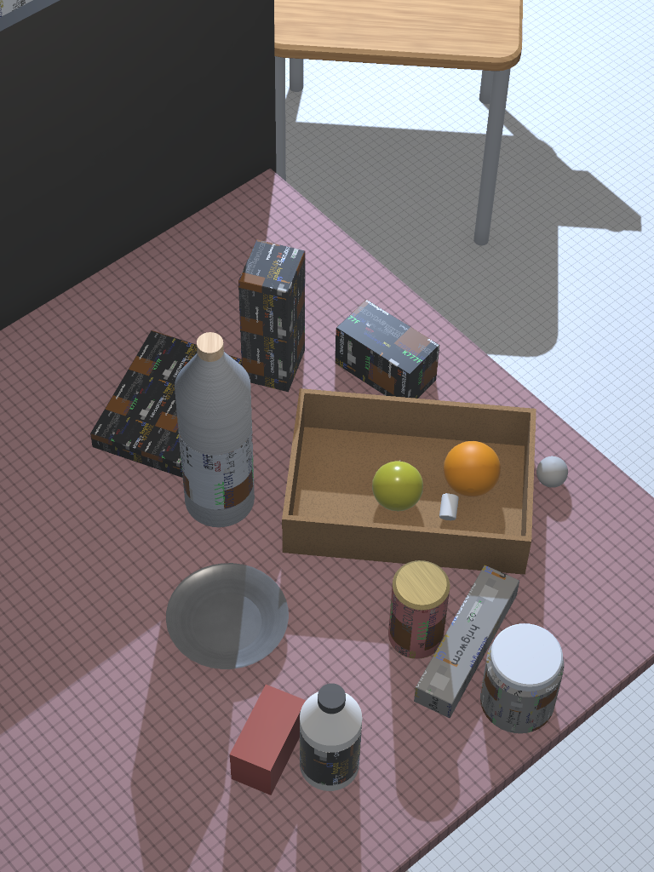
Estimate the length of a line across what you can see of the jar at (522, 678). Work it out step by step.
True size ≈ 8.5 cm
Endpoints: (485, 671), (560, 686)
Apparent size = √((560 - 485)² + (686 - 671)²) = 76 px
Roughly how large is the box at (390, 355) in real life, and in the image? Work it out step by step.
True size ≈ 14.6 cm
Endpoints: (339, 324), (432, 382)
Apparent size = √((432 - 339)² + (382 - 324)²) = 110 px
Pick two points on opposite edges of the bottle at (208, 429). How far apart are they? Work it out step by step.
True size ≈ 8.5 cm
Endpoints: (179, 432), (251, 426)
Apparent size = √((251 - 179)² + (432 - 426)²) = 72 px
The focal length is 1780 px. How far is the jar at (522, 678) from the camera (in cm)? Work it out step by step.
Depth = focal length · true size / apparent size = 1780 · 8.5 / 76 = 199.1 cm
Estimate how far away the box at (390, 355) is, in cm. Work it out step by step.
Depth = focal length · true size / apparent size = 1780 · 14.6 / 110 = 236.3 cm
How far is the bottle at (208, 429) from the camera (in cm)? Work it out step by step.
Depth = focal length · true size / apparent size = 1780 · 8.5 / 72 = 210.1 cm
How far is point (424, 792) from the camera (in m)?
2.016
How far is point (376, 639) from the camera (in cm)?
213.2
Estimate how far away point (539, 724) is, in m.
2.048
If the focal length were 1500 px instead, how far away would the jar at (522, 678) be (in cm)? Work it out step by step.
Depth = focal length · true size / apparent size = 1500 · 8.5 / 76 = 167.8 cm
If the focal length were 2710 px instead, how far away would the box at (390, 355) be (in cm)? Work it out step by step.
Depth = focal length · true size / apparent size = 2710 · 14.6 / 110 = 359.7 cm
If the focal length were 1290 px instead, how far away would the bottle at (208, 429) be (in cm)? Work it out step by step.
Depth = focal length · true size / apparent size = 1290 · 8.5 / 72 = 152.3 cm
